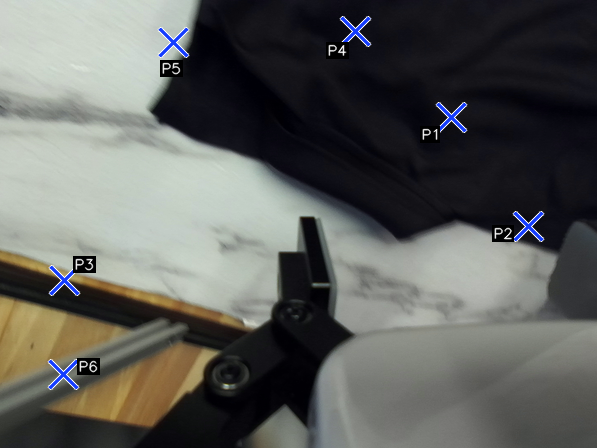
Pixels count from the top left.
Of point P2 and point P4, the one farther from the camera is point P2.
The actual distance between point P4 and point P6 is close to 31.1 cm.
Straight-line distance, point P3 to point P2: 45.2 cm.
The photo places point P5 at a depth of 29.6 cm.
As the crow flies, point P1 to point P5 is 22.5 cm.
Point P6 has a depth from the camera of 28.2 cm.
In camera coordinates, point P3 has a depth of 35.4 cm.
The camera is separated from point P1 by 36.8 cm.
